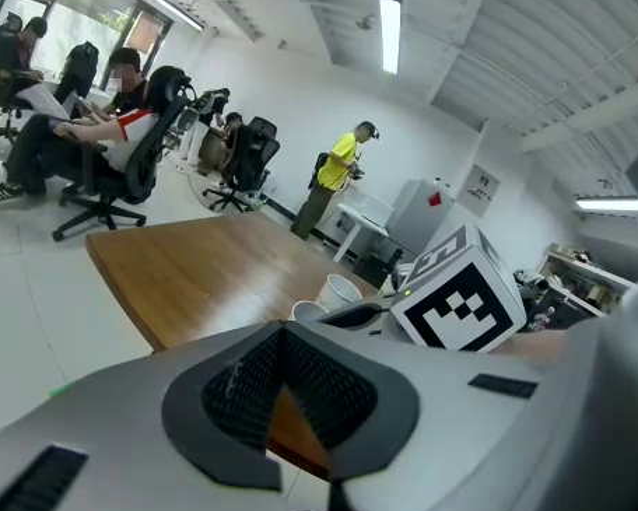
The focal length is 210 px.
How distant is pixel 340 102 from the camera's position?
116.42 inches

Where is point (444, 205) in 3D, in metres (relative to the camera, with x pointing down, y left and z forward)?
(-0.591, -1.639, 2.565)

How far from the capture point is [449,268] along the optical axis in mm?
123

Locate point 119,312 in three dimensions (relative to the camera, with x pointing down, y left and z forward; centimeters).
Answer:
(33.6, 95.3, 78.3)

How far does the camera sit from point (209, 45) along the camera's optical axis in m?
2.967

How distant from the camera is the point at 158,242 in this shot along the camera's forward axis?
327mm

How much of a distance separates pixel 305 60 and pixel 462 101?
277.1 cm

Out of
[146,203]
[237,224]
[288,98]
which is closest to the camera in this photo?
[237,224]

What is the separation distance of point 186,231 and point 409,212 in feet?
8.758

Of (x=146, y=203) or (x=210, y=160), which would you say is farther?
(x=210, y=160)

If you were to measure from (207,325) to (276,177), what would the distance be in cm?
354.9

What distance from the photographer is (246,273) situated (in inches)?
16.78

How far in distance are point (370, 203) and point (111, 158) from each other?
233.8cm

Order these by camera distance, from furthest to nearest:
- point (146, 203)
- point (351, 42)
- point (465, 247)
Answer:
point (351, 42) > point (146, 203) > point (465, 247)

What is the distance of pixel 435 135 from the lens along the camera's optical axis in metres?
2.830

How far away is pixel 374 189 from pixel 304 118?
5.580ft

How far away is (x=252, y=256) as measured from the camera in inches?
19.21

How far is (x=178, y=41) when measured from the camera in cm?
249.9

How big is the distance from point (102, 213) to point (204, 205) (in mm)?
1326

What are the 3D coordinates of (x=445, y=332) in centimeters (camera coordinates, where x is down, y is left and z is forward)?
(4.9, -7.8, 12.6)

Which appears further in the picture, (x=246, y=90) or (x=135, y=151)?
(x=246, y=90)

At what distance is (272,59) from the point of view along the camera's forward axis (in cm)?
291.6

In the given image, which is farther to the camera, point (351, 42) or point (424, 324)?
point (351, 42)
